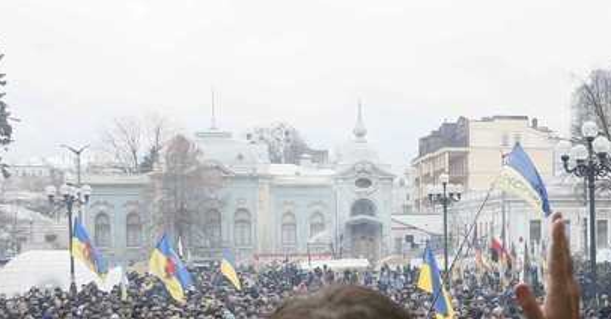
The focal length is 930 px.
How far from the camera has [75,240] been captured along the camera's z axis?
29933 mm

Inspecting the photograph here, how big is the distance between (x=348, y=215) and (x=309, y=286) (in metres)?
43.8

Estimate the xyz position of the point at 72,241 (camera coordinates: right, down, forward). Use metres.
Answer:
(-7.09, 2.54, 29.94)

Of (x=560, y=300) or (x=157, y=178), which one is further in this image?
(x=157, y=178)

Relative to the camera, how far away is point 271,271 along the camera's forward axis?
4589 cm

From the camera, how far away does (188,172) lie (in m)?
72.7

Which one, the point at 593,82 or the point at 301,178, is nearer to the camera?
the point at 593,82

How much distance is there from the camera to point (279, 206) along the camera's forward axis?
259 ft

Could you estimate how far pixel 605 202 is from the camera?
59.9 meters

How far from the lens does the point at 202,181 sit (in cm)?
7287

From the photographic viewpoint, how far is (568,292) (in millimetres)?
1553

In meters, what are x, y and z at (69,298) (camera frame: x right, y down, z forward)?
(-6.94, 4.16, 28.93)

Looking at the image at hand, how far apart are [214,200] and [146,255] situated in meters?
7.97

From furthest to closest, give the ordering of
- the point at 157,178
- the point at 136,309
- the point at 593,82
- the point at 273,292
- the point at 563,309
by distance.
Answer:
the point at 157,178
the point at 593,82
the point at 273,292
the point at 136,309
the point at 563,309

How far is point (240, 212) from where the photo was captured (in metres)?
77.9

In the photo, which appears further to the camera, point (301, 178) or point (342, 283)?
point (301, 178)

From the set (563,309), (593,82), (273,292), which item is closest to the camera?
(563,309)

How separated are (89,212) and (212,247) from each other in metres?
10.6

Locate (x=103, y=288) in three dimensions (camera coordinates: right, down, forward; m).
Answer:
(-6.73, 4.34, 32.53)

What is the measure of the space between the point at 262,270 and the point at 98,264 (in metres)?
21.4

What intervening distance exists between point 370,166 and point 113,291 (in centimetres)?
4821

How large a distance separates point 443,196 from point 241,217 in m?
47.5

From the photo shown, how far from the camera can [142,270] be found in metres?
64.1
